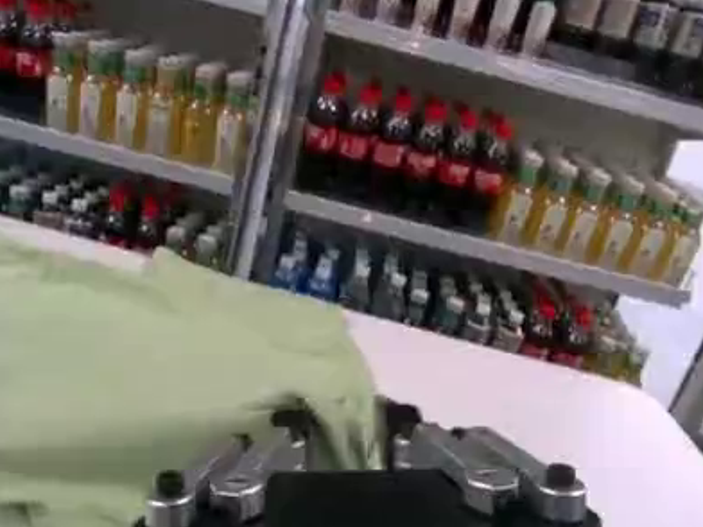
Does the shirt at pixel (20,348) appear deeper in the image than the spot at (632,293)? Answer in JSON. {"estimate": false}
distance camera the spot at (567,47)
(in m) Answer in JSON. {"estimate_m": 1.223}
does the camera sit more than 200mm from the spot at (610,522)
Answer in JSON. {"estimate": true}
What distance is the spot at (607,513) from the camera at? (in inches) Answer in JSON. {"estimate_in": 14.6}
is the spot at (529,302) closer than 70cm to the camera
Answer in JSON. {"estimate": false}
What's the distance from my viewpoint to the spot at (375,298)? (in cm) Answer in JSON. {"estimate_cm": 130.8}
